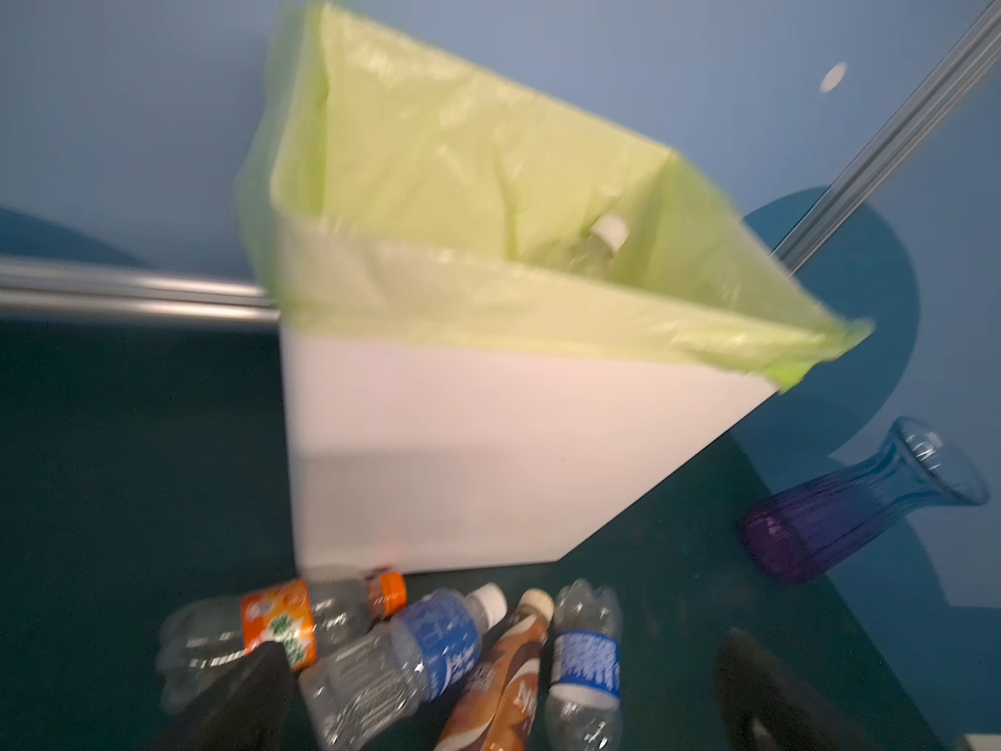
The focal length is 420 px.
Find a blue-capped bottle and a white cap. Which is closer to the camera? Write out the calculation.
Blue-capped bottle: pixel (583, 715), depth ~ 31.6 cm
White cap: pixel (487, 596), depth ~ 34.9 cm
Comparison: 31.6 < 34.9
Answer: blue-capped bottle
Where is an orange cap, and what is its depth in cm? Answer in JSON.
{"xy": [391, 580], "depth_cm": 33.0}
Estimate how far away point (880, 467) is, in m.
0.45
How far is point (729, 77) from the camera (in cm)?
42.2
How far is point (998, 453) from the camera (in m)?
0.49
